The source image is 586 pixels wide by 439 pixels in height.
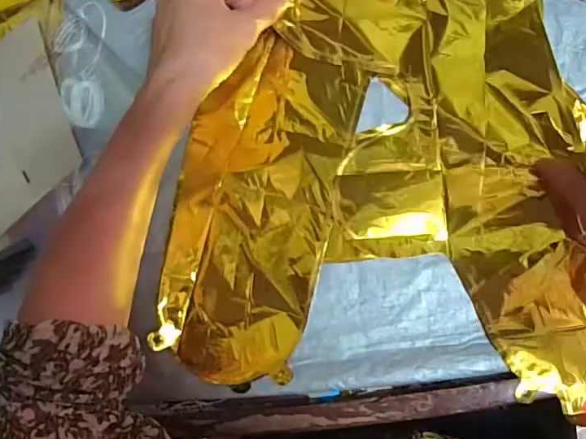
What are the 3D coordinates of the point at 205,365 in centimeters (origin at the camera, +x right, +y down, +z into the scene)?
(-7.1, 11.0, 37.6)

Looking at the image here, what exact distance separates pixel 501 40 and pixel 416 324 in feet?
0.782

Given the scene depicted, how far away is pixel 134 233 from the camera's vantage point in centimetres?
31.7

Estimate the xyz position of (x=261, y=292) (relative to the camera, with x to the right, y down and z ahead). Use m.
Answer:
(-0.025, 0.054, 0.378)

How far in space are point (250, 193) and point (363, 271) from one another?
106 millimetres

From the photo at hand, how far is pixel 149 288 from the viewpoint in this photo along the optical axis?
390mm

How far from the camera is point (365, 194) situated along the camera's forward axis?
1.236 ft

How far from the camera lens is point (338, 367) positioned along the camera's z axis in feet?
1.179

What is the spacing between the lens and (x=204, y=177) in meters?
0.397

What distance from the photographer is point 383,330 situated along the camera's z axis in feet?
1.184

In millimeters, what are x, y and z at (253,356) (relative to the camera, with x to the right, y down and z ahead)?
(-32, 101, 367)

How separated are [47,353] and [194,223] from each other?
0.164 m

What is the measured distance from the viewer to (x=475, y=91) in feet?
1.191

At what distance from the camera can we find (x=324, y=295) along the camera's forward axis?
0.372m

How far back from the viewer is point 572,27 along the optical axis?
357 mm
